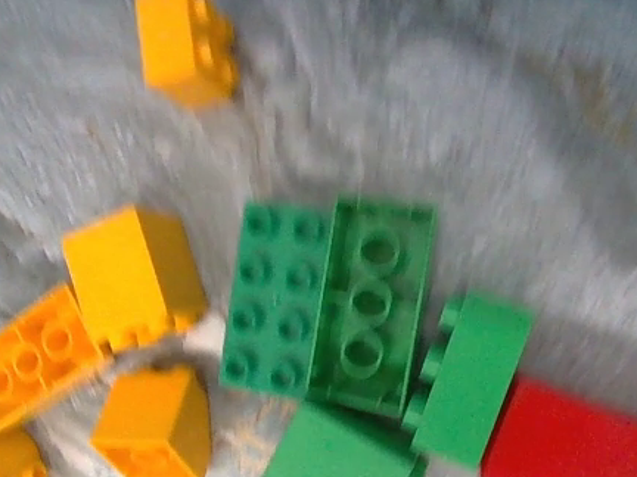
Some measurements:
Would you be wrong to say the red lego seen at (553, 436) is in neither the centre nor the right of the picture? yes
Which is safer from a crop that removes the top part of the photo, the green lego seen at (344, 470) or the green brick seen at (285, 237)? the green lego
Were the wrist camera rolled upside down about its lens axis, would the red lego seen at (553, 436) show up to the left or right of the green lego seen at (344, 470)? left
